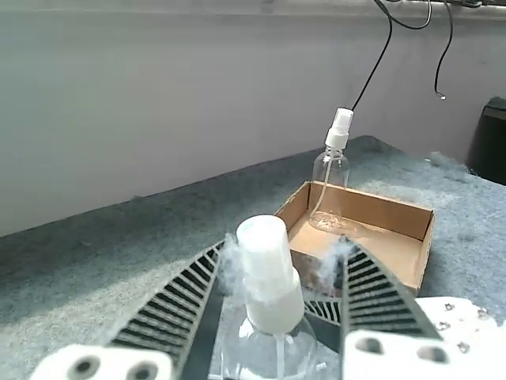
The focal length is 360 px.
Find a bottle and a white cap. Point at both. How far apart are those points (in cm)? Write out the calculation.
Bottle: at (330, 169), depth: about 41.4 cm
White cap: at (336, 140), depth: about 39.6 cm
Difference across the image: about 3.2 cm
Depth difference = 41.4 - 39.6 = 1.8 cm
Distance = sqrt(difference across the image^2 + depth difference^2) = sqrt(3.2^2 + 1.8^2) = 3.7 cm
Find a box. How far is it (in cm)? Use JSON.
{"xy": [392, 229], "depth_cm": 44.5}
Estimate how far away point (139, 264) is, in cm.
38.8
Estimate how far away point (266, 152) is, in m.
0.62
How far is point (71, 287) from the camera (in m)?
0.36
